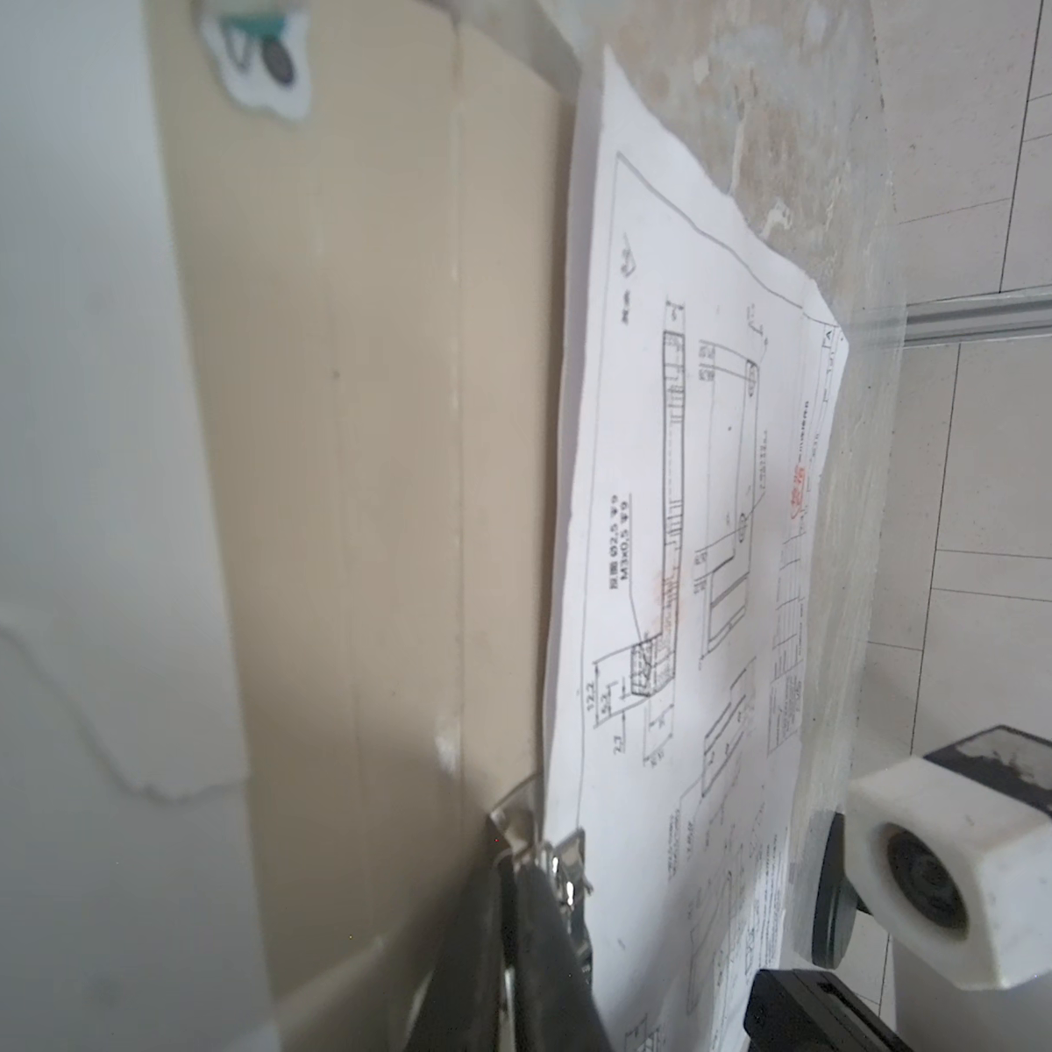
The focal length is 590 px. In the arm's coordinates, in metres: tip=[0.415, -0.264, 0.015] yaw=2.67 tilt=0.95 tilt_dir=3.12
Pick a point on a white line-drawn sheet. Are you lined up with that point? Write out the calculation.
White line-drawn sheet: at (702, 334)
Going straight down, the gripper lands at: (471, 883)
Gap right in the image ≈ 0.073 m
Gap up in the image ≈ 0.095 m
Image right, in the arm's axes = (cos(yaw), sin(yaw)) = (cos(2.67), sin(2.67)) = (-0.891, 0.454)
Image up, in the arm's axes = (-sin(yaw), cos(yaw)) = (-0.454, -0.891)
Move = gap right · image right + gap up · image up = 0.073 · (-0.891, 0.454) + 0.095 · (-0.454, -0.891) = (-0.108, -0.052) m
Target = tip + move = (0.415, -0.264) + (-0.108, -0.052) = (0.307, -0.316) m
Distance to move = √((-0.108)² + (-0.052)²) = 0.120 m
Lined up (within 0.02 m)? 0.120 ≥ 0.02, so no
